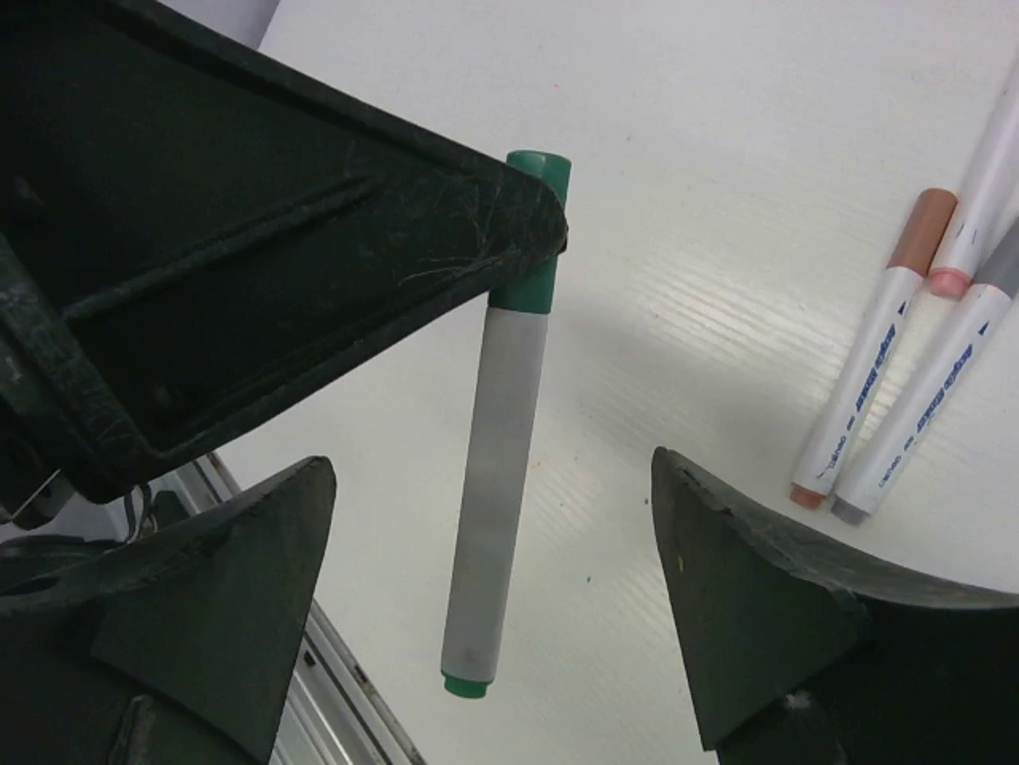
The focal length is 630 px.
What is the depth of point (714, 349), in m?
0.263
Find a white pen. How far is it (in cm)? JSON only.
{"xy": [975, 319], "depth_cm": 20.7}
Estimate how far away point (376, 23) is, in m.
0.446
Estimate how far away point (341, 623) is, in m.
0.363
